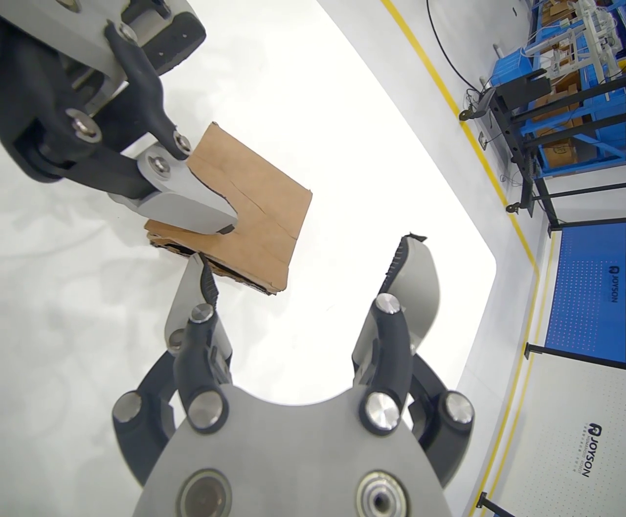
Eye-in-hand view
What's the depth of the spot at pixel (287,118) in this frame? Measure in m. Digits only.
0.25
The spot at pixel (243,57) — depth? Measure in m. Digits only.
0.23
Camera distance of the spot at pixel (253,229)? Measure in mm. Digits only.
139
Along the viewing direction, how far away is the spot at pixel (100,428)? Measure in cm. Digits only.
18
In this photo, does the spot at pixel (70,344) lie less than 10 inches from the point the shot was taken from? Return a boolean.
True
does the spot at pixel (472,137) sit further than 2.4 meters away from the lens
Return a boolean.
False
